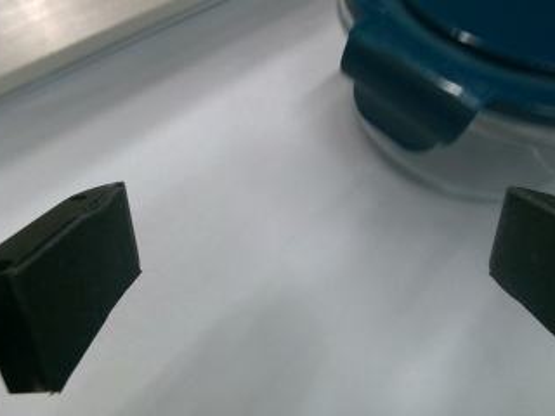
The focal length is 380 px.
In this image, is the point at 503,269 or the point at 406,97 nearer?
the point at 503,269

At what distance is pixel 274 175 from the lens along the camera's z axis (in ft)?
0.567

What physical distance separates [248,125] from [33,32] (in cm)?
13.8

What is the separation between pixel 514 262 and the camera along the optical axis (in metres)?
0.084

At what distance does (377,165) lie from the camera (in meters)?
0.176

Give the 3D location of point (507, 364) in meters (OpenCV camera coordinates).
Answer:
(0.080, 0.054, 0.127)

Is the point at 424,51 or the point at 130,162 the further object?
the point at 130,162

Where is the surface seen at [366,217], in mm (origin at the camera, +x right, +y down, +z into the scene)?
(38, 4, 160)

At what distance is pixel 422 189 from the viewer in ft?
0.551

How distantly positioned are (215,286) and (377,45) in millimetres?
103

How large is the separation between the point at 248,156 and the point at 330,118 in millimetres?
48

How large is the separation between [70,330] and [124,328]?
71 millimetres

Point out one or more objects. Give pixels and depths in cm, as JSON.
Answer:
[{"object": "bowl", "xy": [483, 163], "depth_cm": 17.5}]

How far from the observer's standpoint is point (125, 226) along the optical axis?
0.289ft

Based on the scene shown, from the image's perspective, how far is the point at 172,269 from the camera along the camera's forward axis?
14.8 cm

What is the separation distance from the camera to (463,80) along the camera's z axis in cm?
11.3

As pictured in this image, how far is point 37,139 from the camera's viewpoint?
18.6 cm

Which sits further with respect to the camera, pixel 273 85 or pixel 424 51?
pixel 273 85
